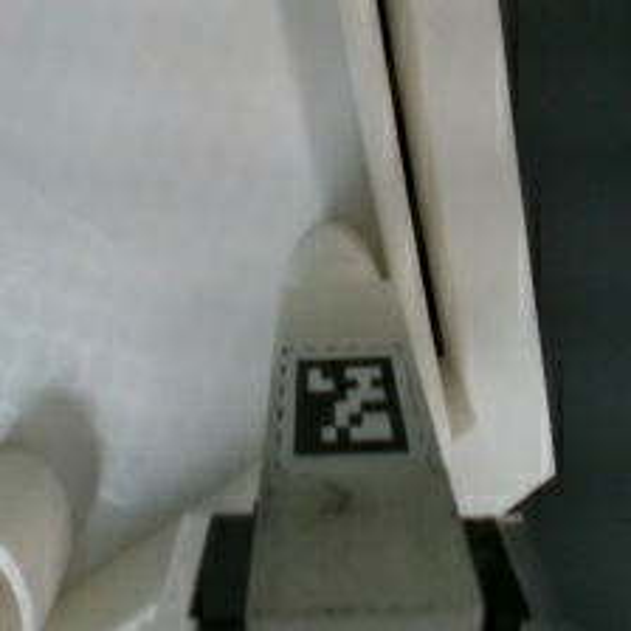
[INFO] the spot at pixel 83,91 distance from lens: 12.8 centimeters
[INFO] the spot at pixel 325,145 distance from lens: 13.5 centimeters
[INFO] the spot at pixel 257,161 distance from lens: 13.5 centimeters
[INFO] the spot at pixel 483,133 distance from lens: 11.0 centimeters
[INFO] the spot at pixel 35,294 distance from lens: 13.8 centimeters
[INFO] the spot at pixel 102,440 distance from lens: 14.8 centimeters
